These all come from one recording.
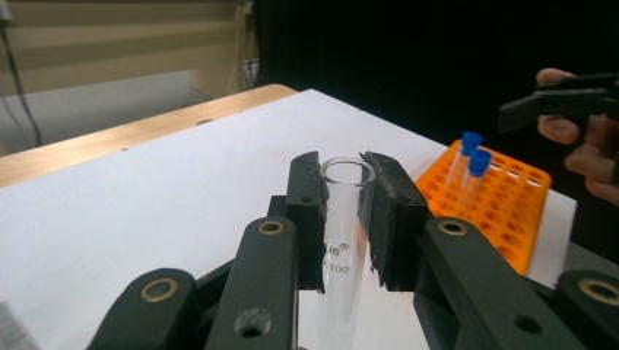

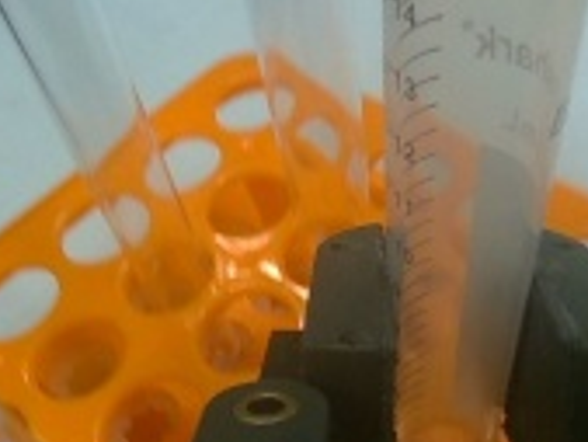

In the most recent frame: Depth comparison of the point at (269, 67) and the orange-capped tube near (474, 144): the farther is the point at (269, 67).
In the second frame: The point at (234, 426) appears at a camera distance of 7.0 centimeters.
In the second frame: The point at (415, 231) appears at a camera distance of 7.7 centimeters.
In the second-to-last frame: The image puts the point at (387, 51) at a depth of 117.7 centimeters.
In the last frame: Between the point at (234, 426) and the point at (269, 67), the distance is 5.6 centimeters.
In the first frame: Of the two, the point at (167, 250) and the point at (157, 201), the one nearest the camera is the point at (167, 250).
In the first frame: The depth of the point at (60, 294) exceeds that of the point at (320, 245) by 16.5 centimeters.
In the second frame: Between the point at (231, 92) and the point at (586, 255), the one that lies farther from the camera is the point at (231, 92).
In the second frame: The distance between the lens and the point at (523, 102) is 6.4 centimeters.
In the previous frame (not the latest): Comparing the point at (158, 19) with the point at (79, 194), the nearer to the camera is the point at (79, 194).
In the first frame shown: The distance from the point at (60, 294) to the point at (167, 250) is 8.3 centimeters.
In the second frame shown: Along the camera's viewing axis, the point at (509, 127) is 6.6 centimeters out.
